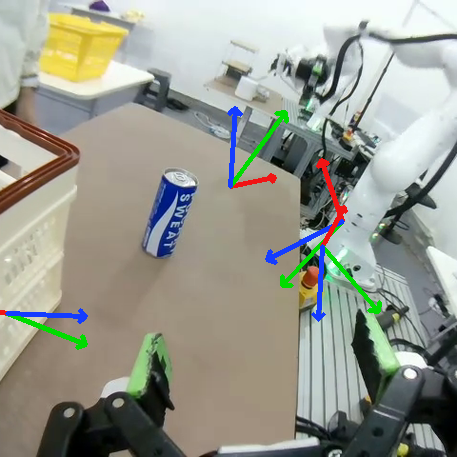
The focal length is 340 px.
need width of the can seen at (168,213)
5.0 cm
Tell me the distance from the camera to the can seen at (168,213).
48.3 cm
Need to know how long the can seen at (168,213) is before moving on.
14.0 cm
